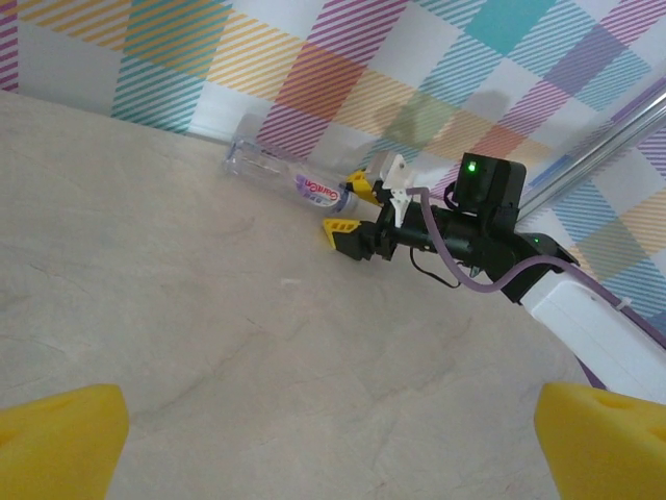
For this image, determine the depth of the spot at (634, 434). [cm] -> around 6.6 centimeters
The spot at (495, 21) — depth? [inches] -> around 19.5 inches
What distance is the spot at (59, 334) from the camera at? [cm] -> around 31.9 centimeters
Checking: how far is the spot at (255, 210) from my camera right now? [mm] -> around 503 millimeters
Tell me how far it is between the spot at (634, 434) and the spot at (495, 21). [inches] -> around 21.8 inches
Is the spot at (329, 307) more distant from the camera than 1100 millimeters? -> no
